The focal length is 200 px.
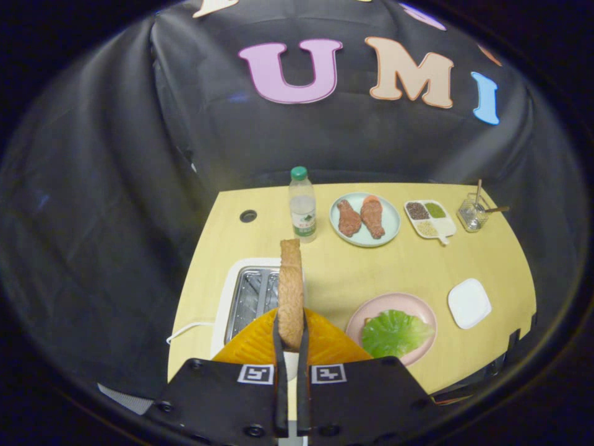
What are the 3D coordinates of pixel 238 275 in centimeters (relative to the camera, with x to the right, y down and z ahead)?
(-9.2, 9.4, 30.0)

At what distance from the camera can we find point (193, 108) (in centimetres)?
57.2

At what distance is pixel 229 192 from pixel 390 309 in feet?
2.370

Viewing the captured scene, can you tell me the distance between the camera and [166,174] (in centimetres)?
64.0

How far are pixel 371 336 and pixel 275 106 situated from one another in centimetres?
82.0

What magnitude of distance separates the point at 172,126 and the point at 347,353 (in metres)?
0.879

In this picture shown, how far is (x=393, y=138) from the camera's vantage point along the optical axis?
0.669m

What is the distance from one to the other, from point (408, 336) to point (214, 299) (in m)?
0.451

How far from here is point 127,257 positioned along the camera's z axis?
473 mm

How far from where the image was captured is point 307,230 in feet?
1.648

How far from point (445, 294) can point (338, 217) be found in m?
0.396

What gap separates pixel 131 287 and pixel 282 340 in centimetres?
65.4

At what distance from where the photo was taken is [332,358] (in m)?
0.074

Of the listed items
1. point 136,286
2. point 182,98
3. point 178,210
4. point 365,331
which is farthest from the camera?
point 178,210

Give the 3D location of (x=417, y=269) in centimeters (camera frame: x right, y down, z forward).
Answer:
(31.2, 13.5, 44.6)

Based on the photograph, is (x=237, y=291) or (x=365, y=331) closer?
(x=237, y=291)

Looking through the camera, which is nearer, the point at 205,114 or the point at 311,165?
the point at 205,114

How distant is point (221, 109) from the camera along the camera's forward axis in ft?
1.971

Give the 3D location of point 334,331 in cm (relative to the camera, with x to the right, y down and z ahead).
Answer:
(2.2, 7.2, 10.1)

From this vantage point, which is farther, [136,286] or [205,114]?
[205,114]

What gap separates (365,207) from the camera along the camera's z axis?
59.7cm

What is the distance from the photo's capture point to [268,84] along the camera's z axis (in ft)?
1.781

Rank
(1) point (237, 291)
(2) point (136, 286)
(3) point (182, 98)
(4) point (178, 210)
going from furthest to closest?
(4) point (178, 210), (3) point (182, 98), (2) point (136, 286), (1) point (237, 291)
